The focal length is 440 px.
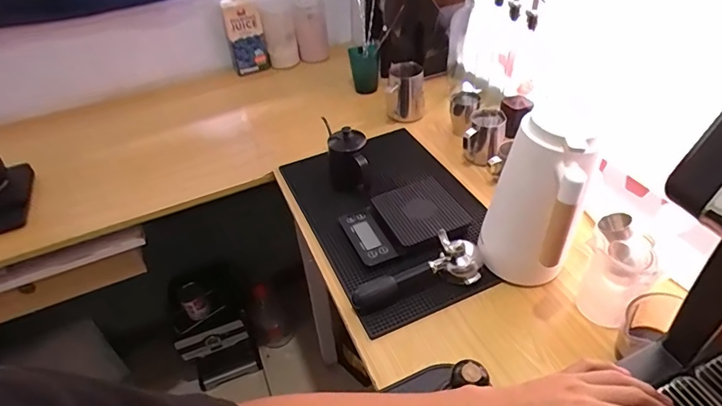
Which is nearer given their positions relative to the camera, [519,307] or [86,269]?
[519,307]

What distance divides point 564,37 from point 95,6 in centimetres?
112.6

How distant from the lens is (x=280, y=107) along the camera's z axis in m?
1.186

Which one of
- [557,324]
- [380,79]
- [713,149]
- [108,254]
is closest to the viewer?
[713,149]

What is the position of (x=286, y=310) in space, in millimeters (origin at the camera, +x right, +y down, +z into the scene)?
(-273, 394, 1593)

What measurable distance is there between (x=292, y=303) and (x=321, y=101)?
789 millimetres

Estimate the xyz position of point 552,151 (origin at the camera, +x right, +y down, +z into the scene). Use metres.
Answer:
(0.231, -0.063, 0.526)

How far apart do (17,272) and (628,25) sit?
49.55 inches

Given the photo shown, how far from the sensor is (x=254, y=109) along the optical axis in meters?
1.163

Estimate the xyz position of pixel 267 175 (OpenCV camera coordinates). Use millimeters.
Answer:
(-195, -59, 914)

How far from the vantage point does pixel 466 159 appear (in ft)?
2.916

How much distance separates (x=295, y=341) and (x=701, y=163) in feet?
5.185

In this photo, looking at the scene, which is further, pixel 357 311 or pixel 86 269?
pixel 86 269

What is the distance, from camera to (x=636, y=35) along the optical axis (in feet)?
2.700

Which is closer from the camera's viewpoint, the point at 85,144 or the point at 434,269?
the point at 434,269

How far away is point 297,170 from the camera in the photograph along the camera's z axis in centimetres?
92.4

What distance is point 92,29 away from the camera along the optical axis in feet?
3.768

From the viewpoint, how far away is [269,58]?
130.3 cm

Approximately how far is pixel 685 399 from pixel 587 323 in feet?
0.646

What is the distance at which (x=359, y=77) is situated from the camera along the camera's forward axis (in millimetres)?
1128

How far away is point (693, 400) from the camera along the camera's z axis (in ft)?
1.309

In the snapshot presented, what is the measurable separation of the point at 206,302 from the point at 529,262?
1128 mm

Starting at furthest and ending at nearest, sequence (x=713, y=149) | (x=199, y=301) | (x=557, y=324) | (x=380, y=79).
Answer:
(x=199, y=301), (x=380, y=79), (x=557, y=324), (x=713, y=149)
